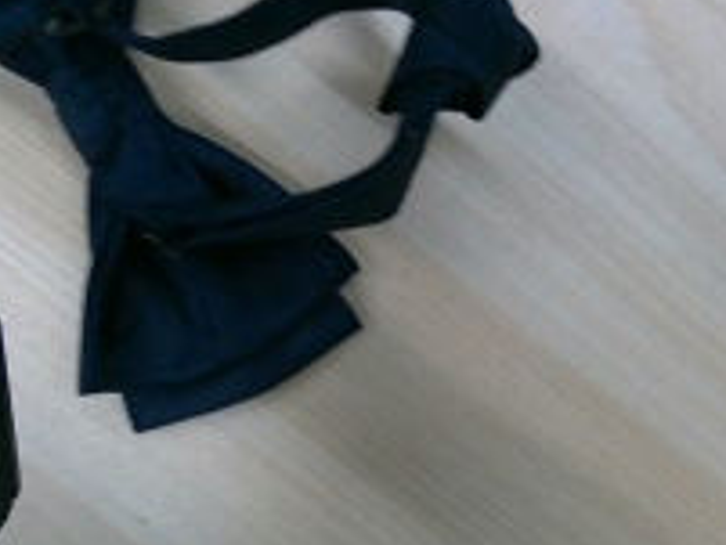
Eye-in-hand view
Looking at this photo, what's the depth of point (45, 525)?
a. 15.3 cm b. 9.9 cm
a
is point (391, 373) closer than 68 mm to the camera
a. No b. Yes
a
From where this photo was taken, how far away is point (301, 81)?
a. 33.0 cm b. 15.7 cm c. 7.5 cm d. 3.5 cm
b
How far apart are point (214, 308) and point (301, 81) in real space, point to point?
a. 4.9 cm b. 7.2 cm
a
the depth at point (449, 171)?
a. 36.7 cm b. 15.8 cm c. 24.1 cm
b
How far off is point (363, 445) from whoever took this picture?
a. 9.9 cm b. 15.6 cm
b
